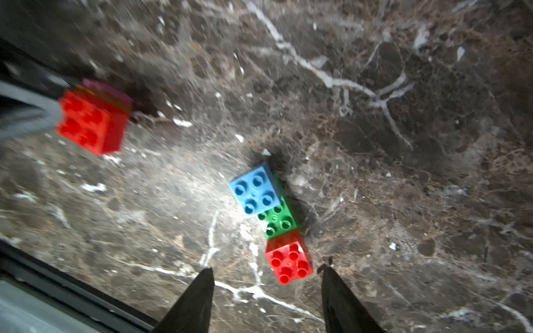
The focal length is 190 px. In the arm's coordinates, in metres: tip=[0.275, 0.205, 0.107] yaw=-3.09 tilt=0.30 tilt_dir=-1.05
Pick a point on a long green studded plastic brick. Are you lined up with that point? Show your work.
Long green studded plastic brick: at (278, 220)
Where the gripper would land: (276, 214)
Error right in the image ≈ 0.002 m
Error up in the image ≈ -0.006 m
Image right, in the arm's axes = (cos(yaw), sin(yaw)) = (cos(-3.09), sin(-3.09)) = (-0.999, -0.052)
Image up, in the arm's axes = (-sin(yaw), cos(yaw)) = (0.052, -0.999)
Move = error right * image right + error up * image up = 0.002 * (-0.999, -0.052) + (-0.006) * (0.052, -0.999) = (-0.002, 0.006) m
New position = tip + move = (0.275, 0.205) + (-0.002, 0.006) = (0.273, 0.211) m
Length of the move = sqrt((-0.002)^2 + 0.006^2) = 0.006 m
Lined up (within 0.02 m)? 0.006 < 0.02, so yes
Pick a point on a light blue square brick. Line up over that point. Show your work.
Light blue square brick: at (255, 190)
Where the gripper would land: (276, 214)
Error right in the image ≈ -0.015 m
Error up in the image ≈ 0.026 m
Image right, in the arm's axes = (cos(yaw), sin(yaw)) = (cos(-3.09), sin(-3.09)) = (-0.999, -0.052)
Image up, in the arm's axes = (-sin(yaw), cos(yaw)) = (0.052, -0.999)
Move = error right * image right + error up * image up = -0.015 * (-0.999, -0.052) + 0.026 * (0.052, -0.999) = (0.016, -0.025) m
New position = tip + move = (0.275, 0.205) + (0.016, -0.025) = (0.291, 0.180) m
Length of the move = sqrt(0.016^2 + (-0.025)^2) = 0.030 m
Lined up before moving (within 0.02 m)? 0.030 >= 0.02, so no
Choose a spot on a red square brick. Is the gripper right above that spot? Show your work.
Red square brick: at (290, 263)
Where the gripper would land: (276, 214)
Error right in the image ≈ 0.013 m
Error up in the image ≈ -0.034 m
Image right, in the arm's axes = (cos(yaw), sin(yaw)) = (cos(-3.09), sin(-3.09)) = (-0.999, -0.052)
Image up, in the arm's axes = (-sin(yaw), cos(yaw)) = (0.052, -0.999)
Move = error right * image right + error up * image up = 0.013 * (-0.999, -0.052) + (-0.034) * (0.052, -0.999) = (-0.015, 0.033) m
New position = tip + move = (0.275, 0.205) + (-0.015, 0.033) = (0.260, 0.238) m
Length of the move = sqrt((-0.015)^2 + 0.033^2) = 0.036 m
Lined up (within 0.02 m)? 0.036 >= 0.02, so no
